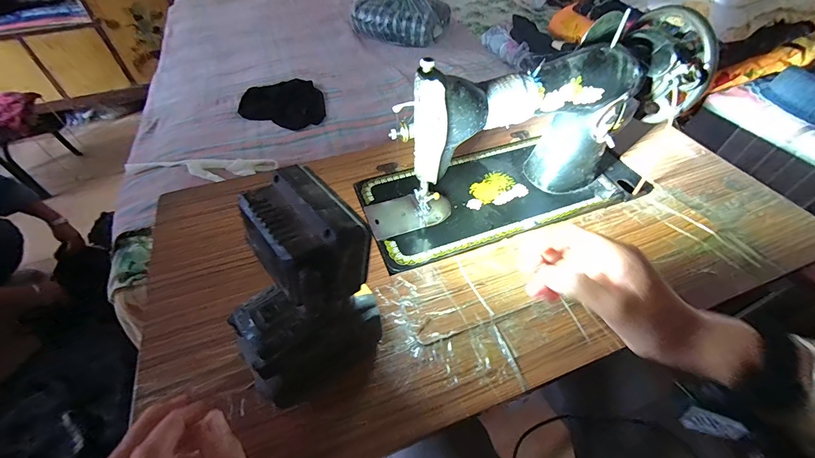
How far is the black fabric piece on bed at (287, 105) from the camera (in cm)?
88.5
